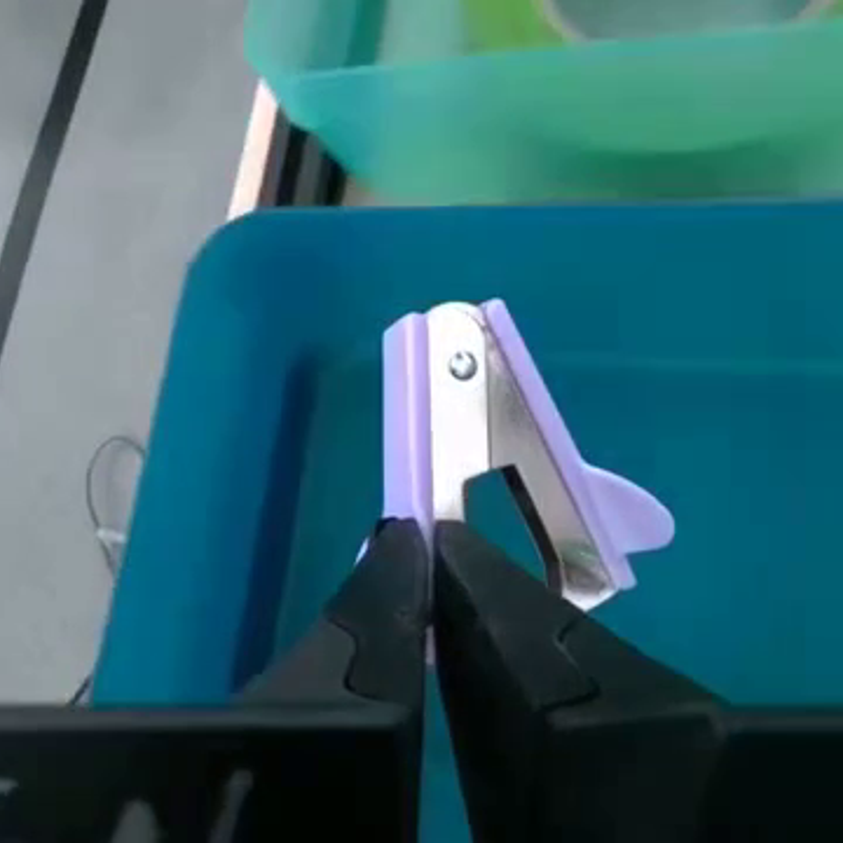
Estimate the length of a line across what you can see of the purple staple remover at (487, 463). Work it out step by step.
True size ≈ 5.6 cm
Edge pixels: (384, 334), (599, 603)
Size in pixels = sqrt((599 - 384)^2 + (603 - 334)^2) = 344 px
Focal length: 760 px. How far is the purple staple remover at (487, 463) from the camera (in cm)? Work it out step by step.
Distance = focal length * true size / size in pixels = 760 * 5.6 / 344 = 12.4 cm
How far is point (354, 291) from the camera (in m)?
0.19
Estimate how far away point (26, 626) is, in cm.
120.2
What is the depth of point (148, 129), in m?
1.42
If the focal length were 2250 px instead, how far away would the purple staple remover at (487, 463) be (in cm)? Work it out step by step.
Distance = focal length * true size / size in pixels = 2250 * 5.6 / 344 = 36.6 cm
